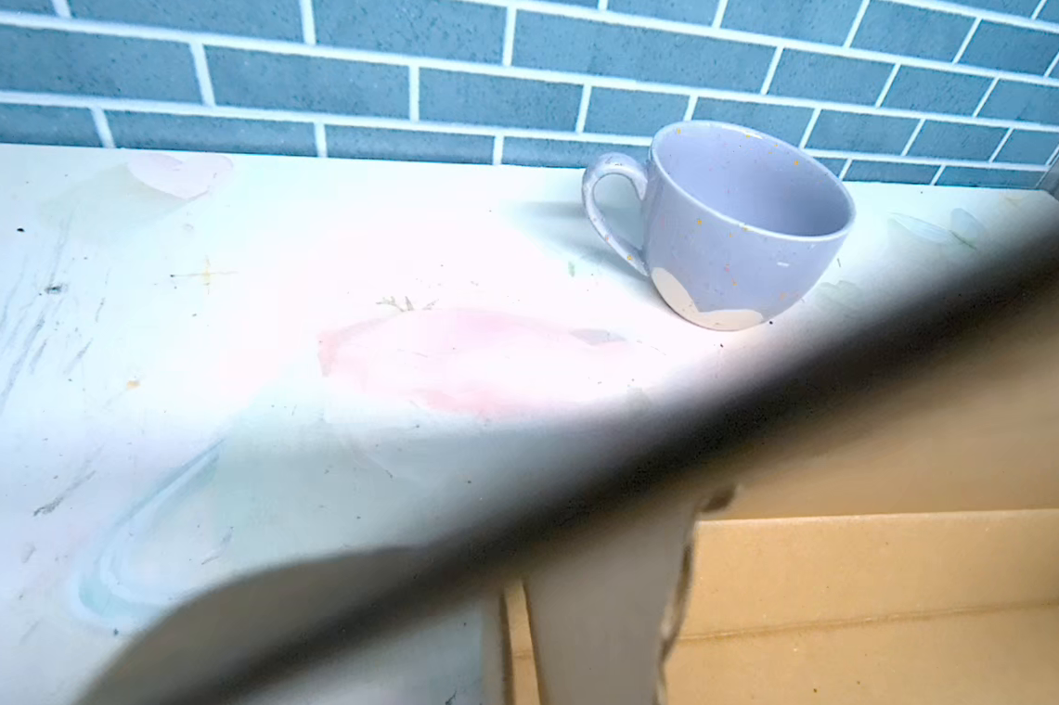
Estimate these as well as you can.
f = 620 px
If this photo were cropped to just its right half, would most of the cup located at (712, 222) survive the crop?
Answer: yes
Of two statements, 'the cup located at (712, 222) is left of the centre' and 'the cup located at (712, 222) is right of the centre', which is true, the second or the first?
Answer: the second
